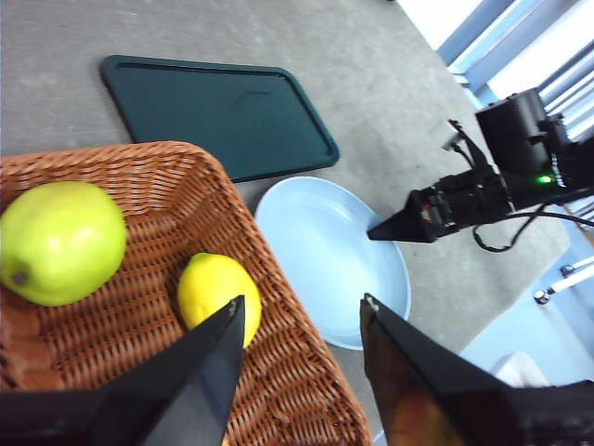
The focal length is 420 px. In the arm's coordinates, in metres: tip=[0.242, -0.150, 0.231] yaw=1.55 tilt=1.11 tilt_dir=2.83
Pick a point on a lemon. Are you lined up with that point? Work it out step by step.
Lemon: pixel (213, 279)
Where the gripper would land if lowered straight down: below the image
Offset right in the image ≈ 0.016 m
Offset up in the image ≈ 0.100 m
Image right, in the arm's axes = (cos(yaw), sin(yaw)) = (cos(1.55), sin(1.55)) = (0.021, 1.000)
Image up, in the arm's axes = (-sin(yaw), cos(yaw)) = (-1.000, 0.021)
Move = offset right × image right + offset up × image up = 0.016 × (0.021, 1.000) + 0.100 × (-1.000, 0.021) = (-0.100, 0.018) m
Target = tip + move = (0.242, -0.150) + (-0.100, 0.018) = (0.142, -0.132) m
Distance to move = √((-0.100)² + 0.018²) = 0.102 m
Lined up (within 0.02 m)? 0.102 ≥ 0.02, so no
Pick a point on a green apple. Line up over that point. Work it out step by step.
Green apple: pixel (62, 229)
Where the gripper would land if lowered straight down: below the image
Offset right in the image ≈ -0.084 m
Offset up in the image ≈ 0.090 m
Image right, in the arm's axes = (cos(yaw), sin(yaw)) = (cos(1.55), sin(1.55)) = (0.021, 1.000)
Image up, in the arm's axes = (-sin(yaw), cos(yaw)) = (-1.000, 0.021)
Move = offset right × image right + offset up × image up = -0.084 × (0.021, 1.000) + 0.090 × (-1.000, 0.021) = (-0.092, -0.082) m
Target = tip + move = (0.242, -0.150) + (-0.092, -0.082) = (0.150, -0.232) m
Distance to move = √((-0.092)² + (-0.082)²) = 0.123 m
Lined up before the move (within 0.02 m)? 0.123 ≥ 0.02, so no
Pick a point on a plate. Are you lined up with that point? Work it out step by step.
Plate: pixel (314, 223)
Where the gripper would land if lowered straight down: below the image
Offset right in the image ≈ 0.141 m
Offset up in the image ≈ 0.245 m
Image right, in the arm's axes = (cos(yaw), sin(yaw)) = (cos(1.55), sin(1.55)) = (0.021, 1.000)
Image up, in the arm's axes = (-sin(yaw), cos(yaw)) = (-1.000, 0.021)
Move = offset right × image right + offset up × image up = 0.141 × (0.021, 1.000) + 0.245 × (-1.000, 0.021) = (-0.242, 0.146) m
Target = tip + move = (0.242, -0.150) + (-0.242, 0.146) = (0.000, -0.004) m
Distance to move = √((-0.242)² + 0.146²) = 0.283 m
Lined up (within 0.02 m)? 0.283 ≥ 0.02, so no
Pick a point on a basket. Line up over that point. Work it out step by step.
Basket: pixel (184, 209)
Where the gripper would land if lowered straight down: below the image
Offset right in the image ≈ -0.010 m
Offset up in the image ≈ 0.183 m
Image right, in the arm's axes = (cos(yaw), sin(yaw)) = (cos(1.55), sin(1.55)) = (0.021, 1.000)
Image up, in the arm's axes = (-sin(yaw), cos(yaw)) = (-1.000, 0.021)
Move = offset right × image right + offset up × image up = -0.010 × (0.021, 1.000) + 0.183 × (-1.000, 0.021) = (-0.183, -0.006) m
Target = tip + move = (0.242, -0.150) + (-0.183, -0.006) = (0.059, -0.156) m
Distance to move = √((-0.183)² + (-0.006)²) = 0.183 m
Lined up before the move (within 0.02 m)? 0.183 ≥ 0.02, so no
